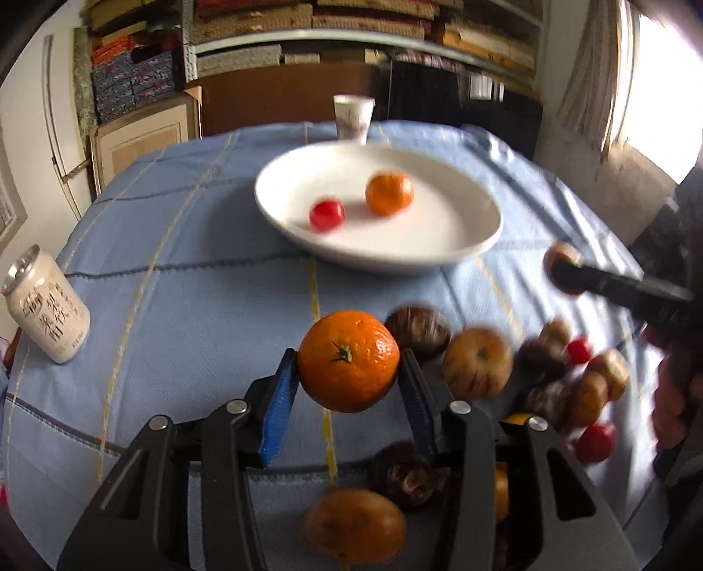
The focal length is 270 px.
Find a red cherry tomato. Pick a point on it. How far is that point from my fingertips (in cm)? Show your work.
Where the fingertips would meet: at (347, 360), depth ≈ 13.1 cm
Red cherry tomato: at (325, 213), depth ≈ 22.0 cm
Ahead = object depth - fingertip depth = 22.0 - 13.1 = 8.9 cm
Right of the fingertips ≈ -1.8 cm
Down from the fingertips ≈ -9.9 cm
Total distance = √(ahead² + right² + down²) = √(8.9² + (-1.8)² + (-9.9)²) = 13.4 cm
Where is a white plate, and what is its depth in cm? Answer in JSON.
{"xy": [452, 221], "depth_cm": 27.2}
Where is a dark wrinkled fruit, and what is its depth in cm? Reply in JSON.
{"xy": [421, 330], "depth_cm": 15.7}
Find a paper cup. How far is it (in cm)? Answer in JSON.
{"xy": [352, 110], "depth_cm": 38.2}
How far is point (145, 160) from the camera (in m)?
0.396
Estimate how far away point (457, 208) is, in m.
0.287
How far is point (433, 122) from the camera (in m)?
1.072
